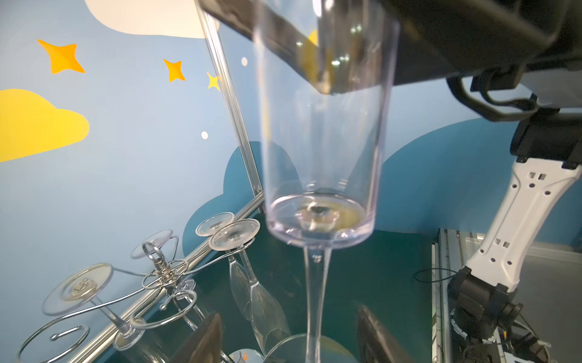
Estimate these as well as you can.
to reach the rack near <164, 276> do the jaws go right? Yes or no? no
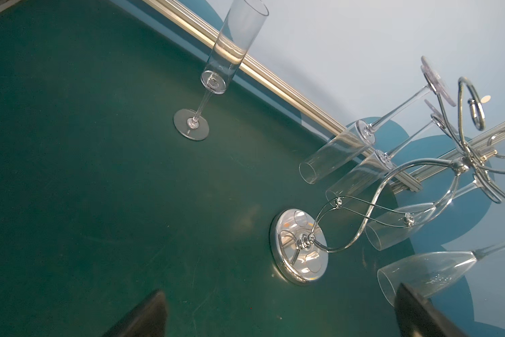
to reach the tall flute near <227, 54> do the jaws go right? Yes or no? no
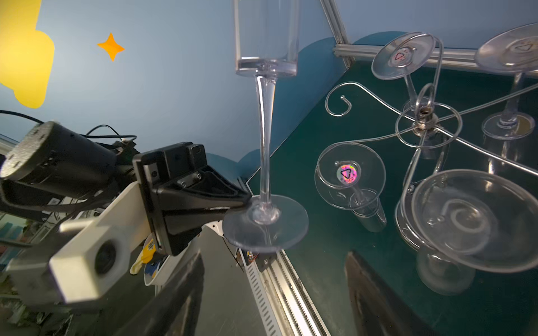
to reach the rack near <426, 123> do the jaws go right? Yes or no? yes
